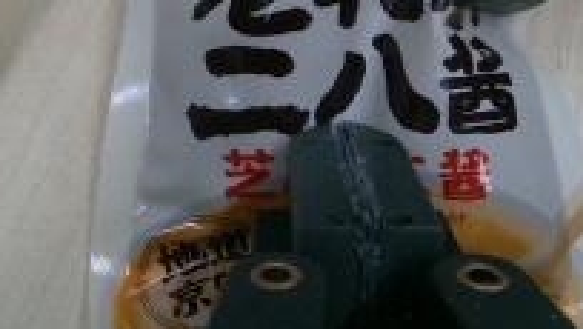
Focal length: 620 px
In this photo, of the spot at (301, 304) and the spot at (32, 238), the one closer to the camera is the spot at (301, 304).
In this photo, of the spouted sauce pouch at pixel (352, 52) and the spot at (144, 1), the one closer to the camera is the spouted sauce pouch at pixel (352, 52).
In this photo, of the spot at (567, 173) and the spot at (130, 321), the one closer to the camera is the spot at (130, 321).
